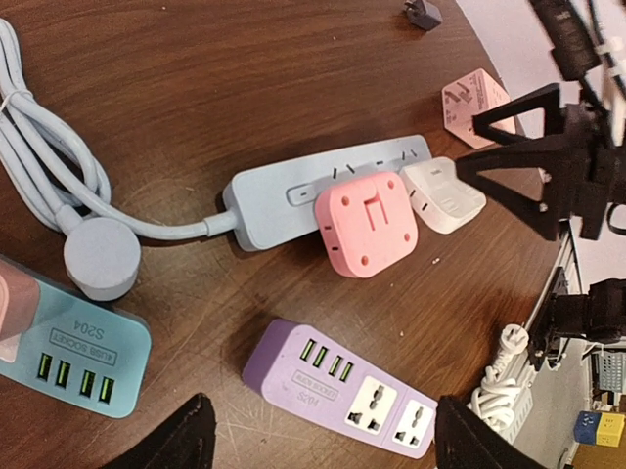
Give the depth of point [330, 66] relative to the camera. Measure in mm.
249 millimetres
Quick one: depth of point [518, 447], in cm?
36.1 centimetres
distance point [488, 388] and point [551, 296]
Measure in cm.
24.4 centimetres
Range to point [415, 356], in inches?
10.2 inches
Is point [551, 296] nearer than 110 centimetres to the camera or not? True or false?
true
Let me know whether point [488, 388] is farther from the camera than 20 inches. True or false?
false
